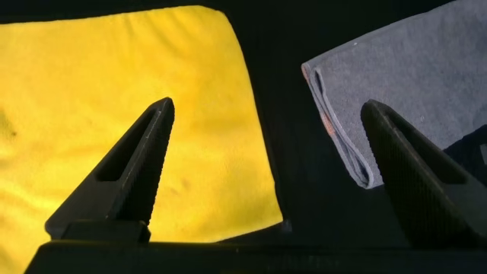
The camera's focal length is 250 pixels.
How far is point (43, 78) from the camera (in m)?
0.246
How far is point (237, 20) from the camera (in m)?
0.299
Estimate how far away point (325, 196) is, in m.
0.294
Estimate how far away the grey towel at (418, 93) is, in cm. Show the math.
Actual size ≈ 18.3 cm
Opposite edges: (388, 25), (443, 148)
Size in the image = √((443 - 388)² + (148 - 25)²) = 135 px
Depth = focal length · actual size / size in the image = 250 · 18.3 / 135 = 33.9 cm
